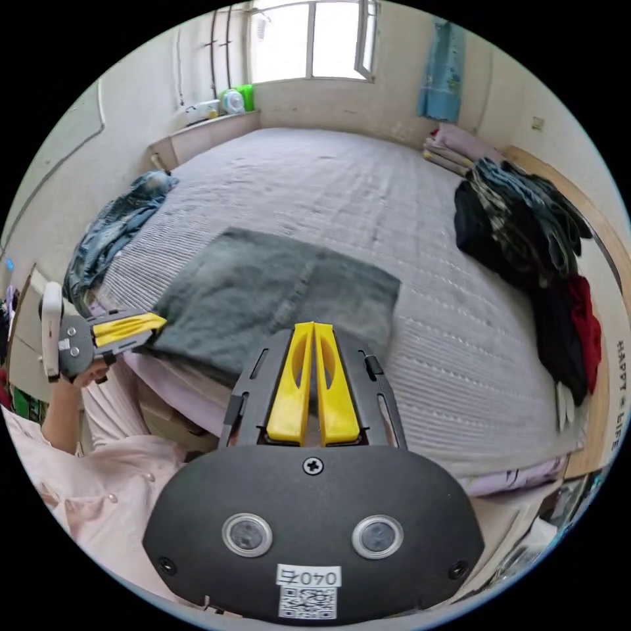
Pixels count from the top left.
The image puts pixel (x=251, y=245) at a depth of 0.297 metres.
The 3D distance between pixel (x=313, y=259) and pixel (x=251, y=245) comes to 0.121 metres.
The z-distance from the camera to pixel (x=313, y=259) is 0.268 metres.
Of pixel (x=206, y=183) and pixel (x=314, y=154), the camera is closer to pixel (x=206, y=183).
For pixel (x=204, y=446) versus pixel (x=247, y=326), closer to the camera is pixel (x=247, y=326).
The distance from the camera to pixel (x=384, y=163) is 0.733 metres.
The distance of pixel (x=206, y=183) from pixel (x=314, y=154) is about 0.569 metres.
